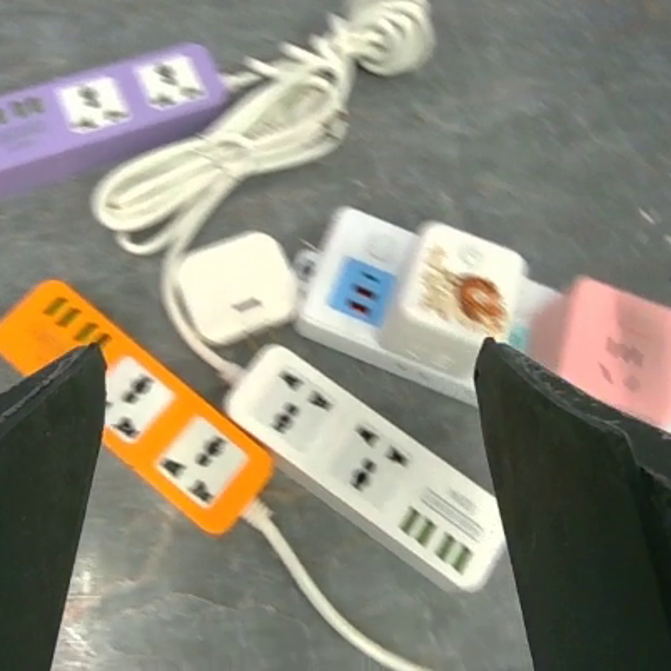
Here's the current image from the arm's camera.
Question: If y coordinates were measured upward from the bottom edge of the photo, which of the pink cube at (x=606, y=336) or the white power strip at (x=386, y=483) would have the smaller y?
Answer: the white power strip

Question: In top-left-origin pixel coordinates, would checking whether the y of the white power strip is below the y of the pink cube at (x=606, y=336) numerically return true?
Answer: no

Question: Turning the picture a quarter turn counterclockwise, is the white power strip then above or below the pink cube at (x=606, y=336)?
Answer: below

Question: Which way would a fan aimed from the white power strip at the pink cube at (x=606, y=336) push the air, right or left as seen by the camera?
Answer: right

